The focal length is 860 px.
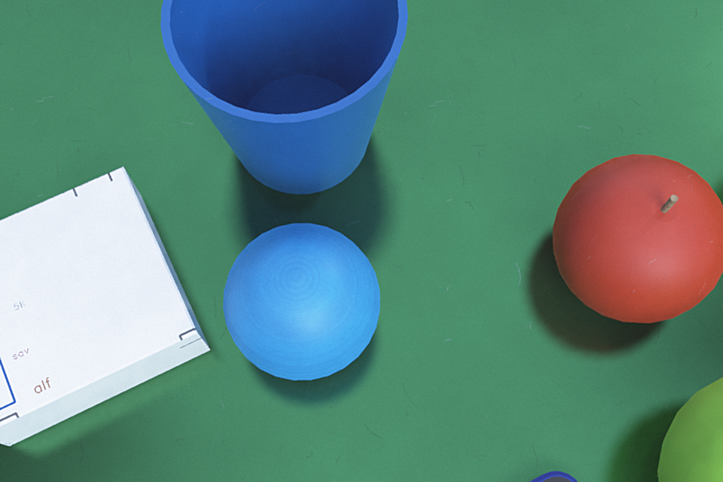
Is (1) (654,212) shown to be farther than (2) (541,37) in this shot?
No

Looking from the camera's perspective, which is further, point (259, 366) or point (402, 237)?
point (402, 237)

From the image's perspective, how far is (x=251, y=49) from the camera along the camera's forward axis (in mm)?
348

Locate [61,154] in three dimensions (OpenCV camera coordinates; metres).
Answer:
(-0.127, -0.036, 0.365)

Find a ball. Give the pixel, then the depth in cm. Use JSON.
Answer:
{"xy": [301, 301], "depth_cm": 28.5}

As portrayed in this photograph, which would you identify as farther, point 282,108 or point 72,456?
point 282,108

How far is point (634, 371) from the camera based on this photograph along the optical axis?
33.3 cm

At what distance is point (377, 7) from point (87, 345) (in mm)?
159

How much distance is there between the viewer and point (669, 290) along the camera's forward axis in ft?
0.969

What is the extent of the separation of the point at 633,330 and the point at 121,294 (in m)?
0.196

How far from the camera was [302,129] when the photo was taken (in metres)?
0.281

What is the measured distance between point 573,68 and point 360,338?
165mm

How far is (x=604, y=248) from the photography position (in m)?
0.297

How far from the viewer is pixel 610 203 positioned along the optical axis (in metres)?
0.299

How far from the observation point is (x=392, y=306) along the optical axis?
0.342 meters

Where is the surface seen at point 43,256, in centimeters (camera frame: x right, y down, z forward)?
(-11.7, 0.6, 31.8)

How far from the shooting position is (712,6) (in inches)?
15.34

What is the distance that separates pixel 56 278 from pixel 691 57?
282mm
